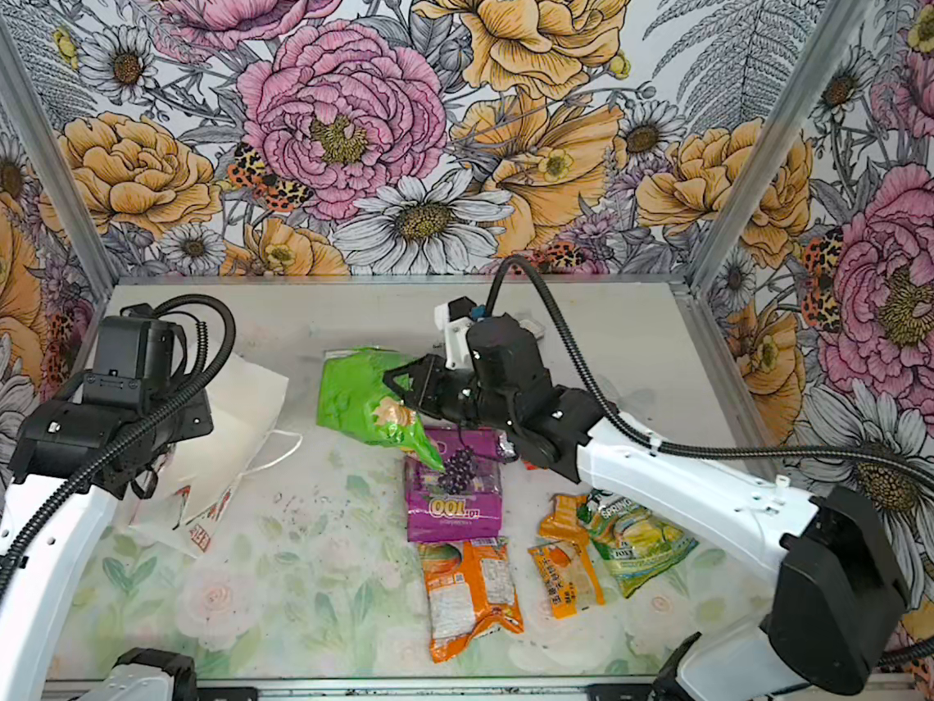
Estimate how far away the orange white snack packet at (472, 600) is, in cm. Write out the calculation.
Physical size ≈ 12.8 cm
Endpoints: (426, 604), (519, 596)
Size in the image = sqrt((519 - 426)^2 + (604 - 596)^2) = 93 px
Focal length ≈ 620 px
Distance = focal length * physical size / size in the image = 620 * 12.8 / 93 = 85.3 cm
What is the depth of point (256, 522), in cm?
91.5
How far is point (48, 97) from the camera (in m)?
0.97
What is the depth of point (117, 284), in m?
1.23
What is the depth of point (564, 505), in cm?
92.3
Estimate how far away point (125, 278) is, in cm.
124.9
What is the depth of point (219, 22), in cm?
89.0
